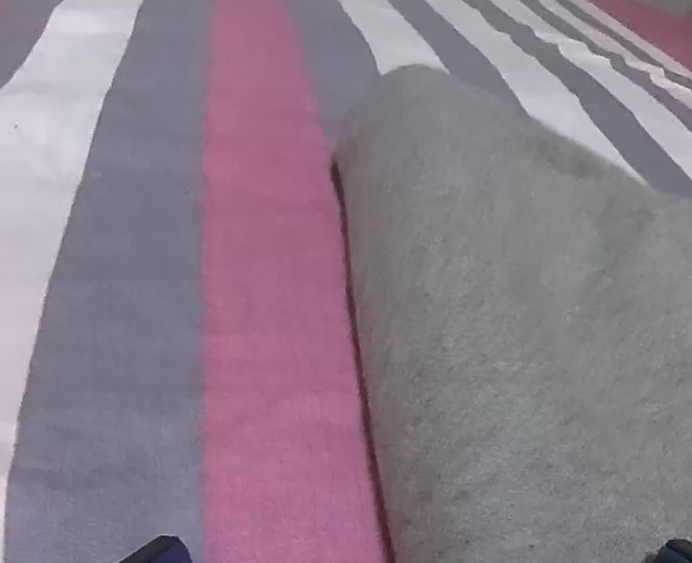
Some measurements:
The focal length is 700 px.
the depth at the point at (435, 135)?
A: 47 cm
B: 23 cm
B

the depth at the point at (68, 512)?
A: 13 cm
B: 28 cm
A

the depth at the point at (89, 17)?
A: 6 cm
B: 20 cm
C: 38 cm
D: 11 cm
C

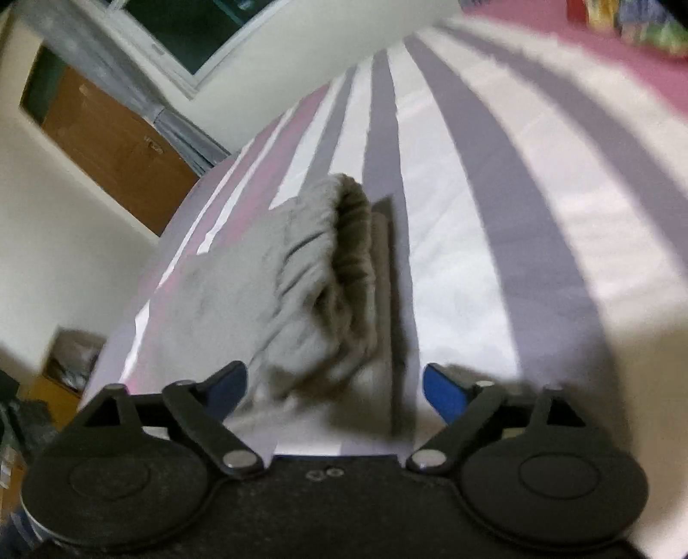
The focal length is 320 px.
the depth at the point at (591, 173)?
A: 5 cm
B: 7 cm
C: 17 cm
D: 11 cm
C

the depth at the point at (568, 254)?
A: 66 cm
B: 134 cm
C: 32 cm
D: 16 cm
D

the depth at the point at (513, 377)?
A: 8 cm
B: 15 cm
B

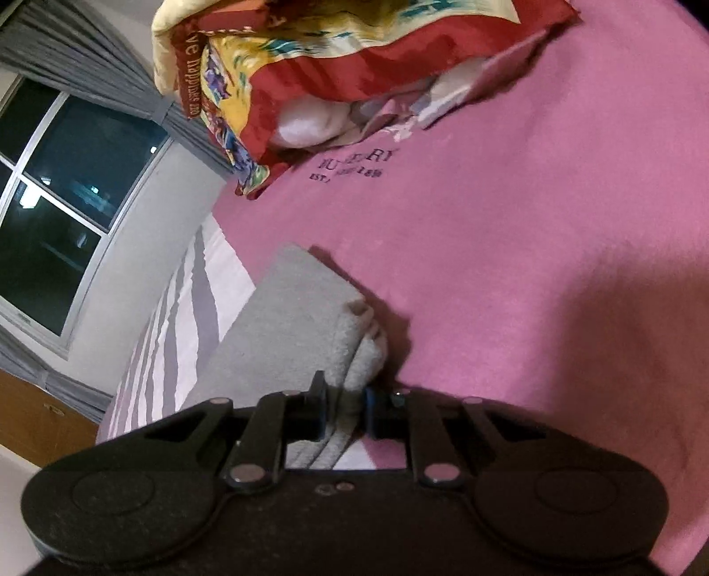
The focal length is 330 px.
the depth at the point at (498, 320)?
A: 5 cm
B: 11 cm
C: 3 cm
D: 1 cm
B

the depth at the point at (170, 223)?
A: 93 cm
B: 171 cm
B

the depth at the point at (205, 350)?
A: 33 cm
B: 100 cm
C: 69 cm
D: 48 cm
A

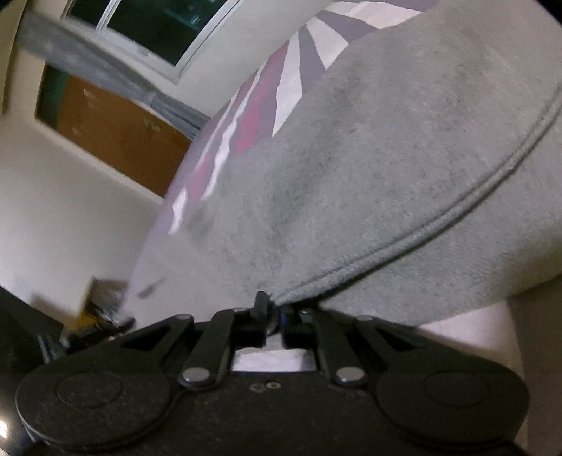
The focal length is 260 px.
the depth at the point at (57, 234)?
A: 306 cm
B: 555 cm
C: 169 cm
C

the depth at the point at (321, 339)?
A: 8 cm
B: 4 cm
A

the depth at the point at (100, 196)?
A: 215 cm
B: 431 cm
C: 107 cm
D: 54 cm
A

